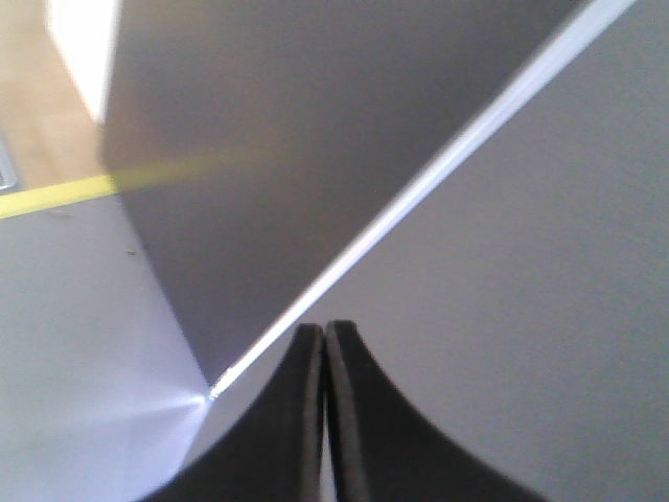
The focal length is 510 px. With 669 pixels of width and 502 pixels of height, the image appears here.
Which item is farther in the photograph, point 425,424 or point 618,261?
point 618,261

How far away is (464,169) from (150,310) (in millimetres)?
877

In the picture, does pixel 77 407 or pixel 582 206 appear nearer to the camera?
pixel 582 206

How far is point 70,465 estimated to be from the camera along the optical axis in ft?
3.128

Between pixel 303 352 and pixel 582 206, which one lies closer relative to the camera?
pixel 303 352

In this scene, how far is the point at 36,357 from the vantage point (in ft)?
3.334

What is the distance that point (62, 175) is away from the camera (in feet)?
3.968

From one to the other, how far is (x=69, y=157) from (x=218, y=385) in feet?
2.161

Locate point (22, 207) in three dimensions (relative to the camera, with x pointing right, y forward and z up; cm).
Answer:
(-66.7, 114.4, 5.5)

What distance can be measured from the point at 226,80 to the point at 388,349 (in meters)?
0.393

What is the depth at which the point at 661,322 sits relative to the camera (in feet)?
1.079

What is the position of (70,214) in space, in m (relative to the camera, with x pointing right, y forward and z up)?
(-0.574, 1.171, 0.039)

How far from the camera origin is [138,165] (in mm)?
1027

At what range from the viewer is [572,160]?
38.8 centimetres

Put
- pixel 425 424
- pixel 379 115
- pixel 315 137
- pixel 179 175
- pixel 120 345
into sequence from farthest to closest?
pixel 120 345 > pixel 179 175 > pixel 315 137 > pixel 379 115 > pixel 425 424

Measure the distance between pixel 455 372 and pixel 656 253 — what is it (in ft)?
0.619

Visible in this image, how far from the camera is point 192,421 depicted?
3.495 ft

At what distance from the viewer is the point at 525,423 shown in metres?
0.389

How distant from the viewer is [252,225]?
2.367ft

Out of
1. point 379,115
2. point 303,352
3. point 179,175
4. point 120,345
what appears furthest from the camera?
point 120,345

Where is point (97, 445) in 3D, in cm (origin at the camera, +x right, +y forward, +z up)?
(-43.0, 98.5, -40.6)

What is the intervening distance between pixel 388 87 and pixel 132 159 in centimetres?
74.4

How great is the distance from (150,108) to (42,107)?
1.853 feet
